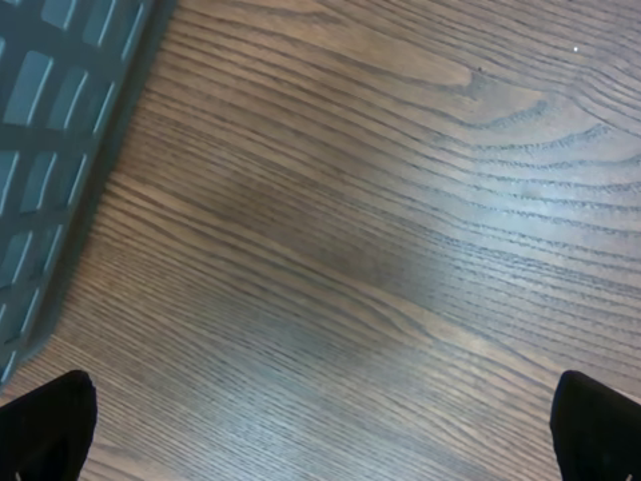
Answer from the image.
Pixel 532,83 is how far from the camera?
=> ~220 millimeters
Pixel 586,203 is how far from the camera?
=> ~224 millimeters
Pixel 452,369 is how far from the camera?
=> ~242 millimeters
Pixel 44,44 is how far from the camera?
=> ~150 millimeters
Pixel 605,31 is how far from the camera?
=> ~214 millimeters
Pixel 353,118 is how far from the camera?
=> ~233 millimeters
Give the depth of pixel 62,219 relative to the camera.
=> ~212 millimeters
